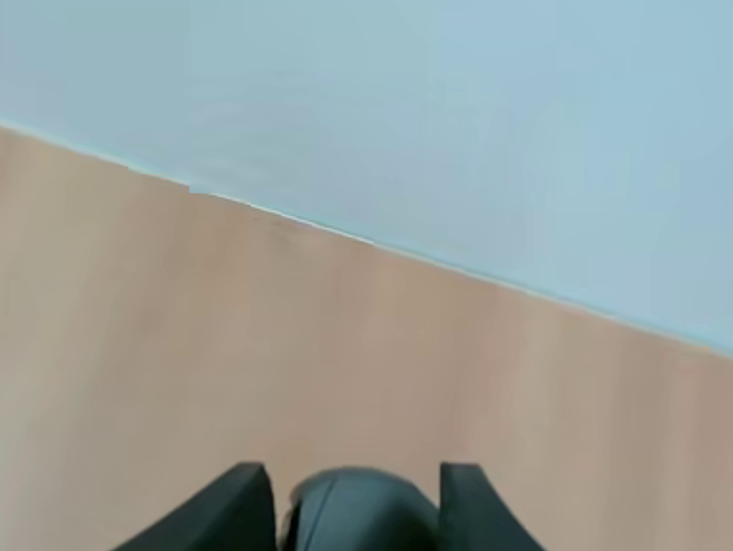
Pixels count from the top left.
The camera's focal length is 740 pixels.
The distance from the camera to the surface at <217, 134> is 34.2 centimeters.
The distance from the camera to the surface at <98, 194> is 38.6 centimeters.
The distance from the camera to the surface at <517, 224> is 32.8 centimeters.
